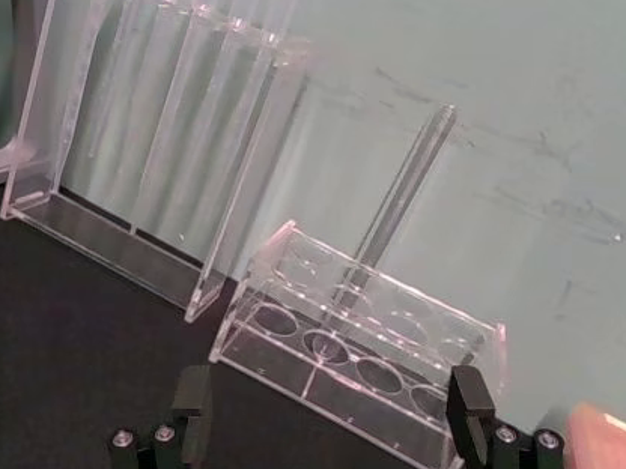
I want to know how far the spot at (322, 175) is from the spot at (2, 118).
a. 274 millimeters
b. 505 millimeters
a
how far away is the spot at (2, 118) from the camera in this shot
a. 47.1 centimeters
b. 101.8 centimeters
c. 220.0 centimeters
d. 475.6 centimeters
a
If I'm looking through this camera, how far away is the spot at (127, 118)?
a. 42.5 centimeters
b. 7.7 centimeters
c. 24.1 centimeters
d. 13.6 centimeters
a
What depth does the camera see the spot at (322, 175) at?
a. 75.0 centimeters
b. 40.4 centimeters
b
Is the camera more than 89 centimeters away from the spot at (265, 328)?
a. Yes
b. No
b
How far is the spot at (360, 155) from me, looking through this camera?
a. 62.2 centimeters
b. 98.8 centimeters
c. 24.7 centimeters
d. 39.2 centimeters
d
